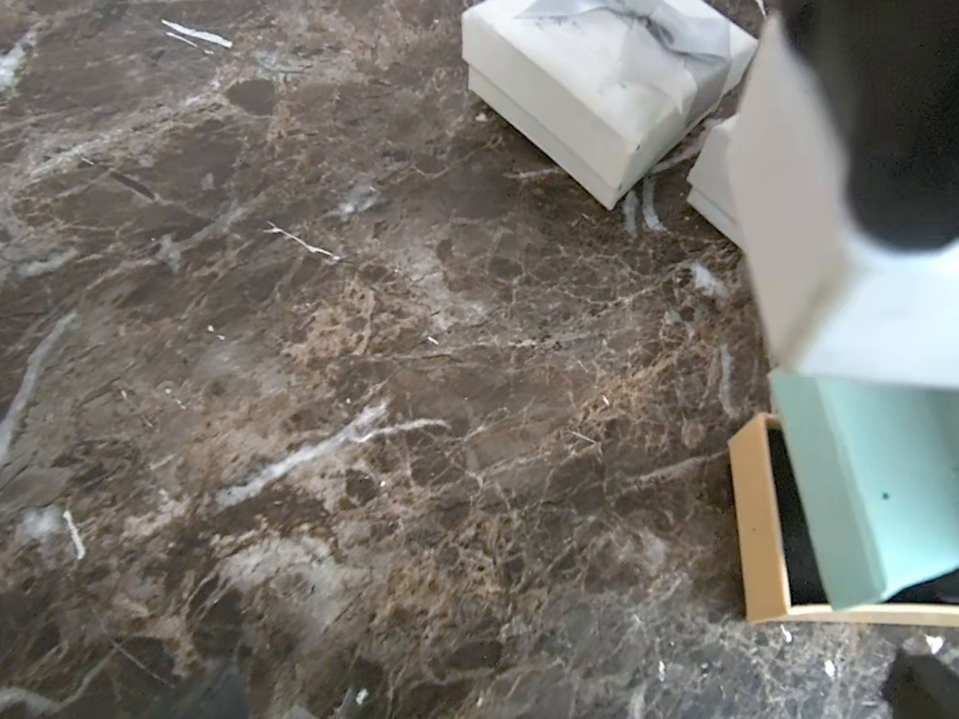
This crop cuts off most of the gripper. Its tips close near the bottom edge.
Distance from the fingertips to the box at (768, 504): 0.089 metres.
